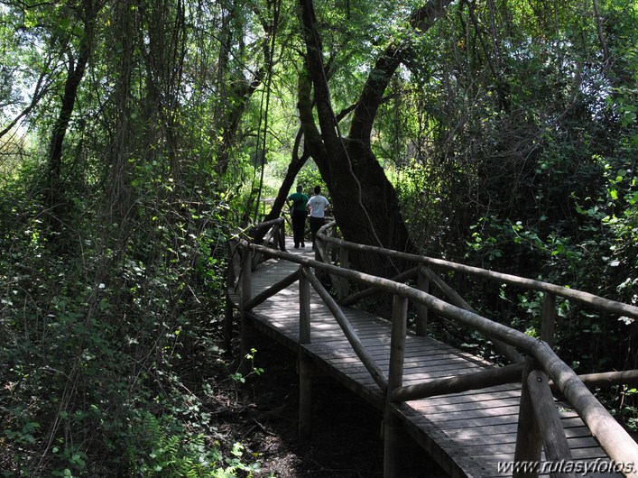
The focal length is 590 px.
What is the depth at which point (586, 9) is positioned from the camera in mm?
8154

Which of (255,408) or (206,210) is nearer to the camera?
(206,210)

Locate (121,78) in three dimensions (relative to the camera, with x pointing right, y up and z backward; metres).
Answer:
(-1.40, 1.14, -4.20)

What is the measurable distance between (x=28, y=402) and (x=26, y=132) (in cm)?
314

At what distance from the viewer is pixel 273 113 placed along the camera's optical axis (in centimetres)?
1449

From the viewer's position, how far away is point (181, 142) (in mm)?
4807

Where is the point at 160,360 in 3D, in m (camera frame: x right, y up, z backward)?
(-1.26, -0.96, -4.71)

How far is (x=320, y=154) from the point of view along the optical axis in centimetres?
1013

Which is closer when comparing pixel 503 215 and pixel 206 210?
pixel 206 210

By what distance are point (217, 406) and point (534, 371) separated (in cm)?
490

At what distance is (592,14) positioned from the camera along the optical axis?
27.4 ft

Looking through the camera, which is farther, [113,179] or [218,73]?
[218,73]

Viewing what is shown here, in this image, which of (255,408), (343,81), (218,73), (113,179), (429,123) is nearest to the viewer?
(113,179)

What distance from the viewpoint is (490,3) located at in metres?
7.11

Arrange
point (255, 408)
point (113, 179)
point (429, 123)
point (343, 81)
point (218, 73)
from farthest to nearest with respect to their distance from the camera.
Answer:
point (343, 81)
point (429, 123)
point (255, 408)
point (218, 73)
point (113, 179)

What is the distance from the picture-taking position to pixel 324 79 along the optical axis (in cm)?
824

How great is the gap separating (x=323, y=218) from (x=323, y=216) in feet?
0.22

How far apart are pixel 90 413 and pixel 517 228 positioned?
15.2ft

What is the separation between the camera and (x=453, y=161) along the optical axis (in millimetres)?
8128

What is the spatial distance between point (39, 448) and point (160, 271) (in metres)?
1.48

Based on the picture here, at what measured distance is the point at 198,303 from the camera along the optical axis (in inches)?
204

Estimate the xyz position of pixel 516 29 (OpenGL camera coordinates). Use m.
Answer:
(2.85, 3.02, -8.57)

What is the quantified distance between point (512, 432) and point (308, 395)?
9.21 ft
